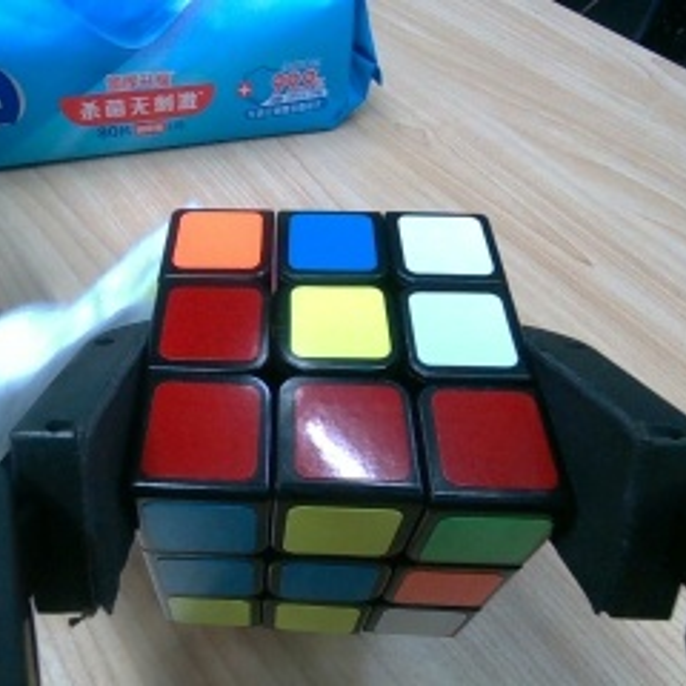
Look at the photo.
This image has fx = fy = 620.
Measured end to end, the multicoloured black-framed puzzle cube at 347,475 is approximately 6.9 centimetres.
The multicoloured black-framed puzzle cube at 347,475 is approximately 4.9 centimetres in width.
